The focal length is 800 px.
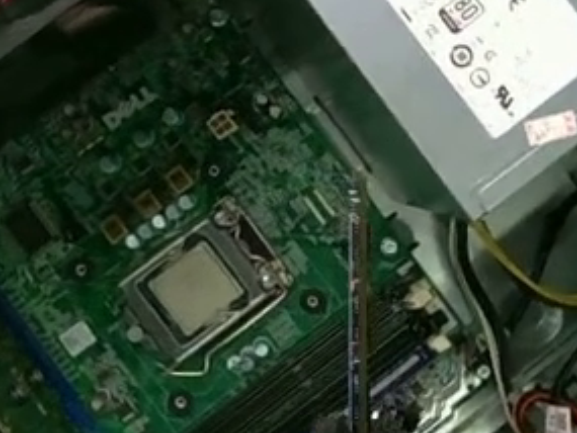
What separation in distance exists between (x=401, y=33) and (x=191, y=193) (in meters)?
0.166

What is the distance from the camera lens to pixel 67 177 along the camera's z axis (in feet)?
1.204

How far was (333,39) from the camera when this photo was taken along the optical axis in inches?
9.19

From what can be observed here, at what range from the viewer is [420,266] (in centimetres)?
37.3

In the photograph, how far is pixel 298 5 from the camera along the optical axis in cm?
24.5

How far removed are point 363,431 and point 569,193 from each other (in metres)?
0.264

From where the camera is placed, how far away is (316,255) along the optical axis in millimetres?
372

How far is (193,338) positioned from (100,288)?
0.048 meters

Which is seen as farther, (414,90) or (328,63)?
(328,63)

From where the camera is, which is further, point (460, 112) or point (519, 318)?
point (519, 318)

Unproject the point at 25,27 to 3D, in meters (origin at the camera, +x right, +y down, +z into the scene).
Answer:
(-0.074, -0.053, 0.222)

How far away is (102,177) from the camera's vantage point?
14.48 inches

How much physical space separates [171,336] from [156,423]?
41 mm

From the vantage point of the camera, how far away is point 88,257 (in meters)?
0.369

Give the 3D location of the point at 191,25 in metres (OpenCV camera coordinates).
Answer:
(-0.044, -0.087, 0.358)

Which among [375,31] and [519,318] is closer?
[375,31]

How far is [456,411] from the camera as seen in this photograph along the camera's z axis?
0.383 m

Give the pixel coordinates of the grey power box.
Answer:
(444,17)
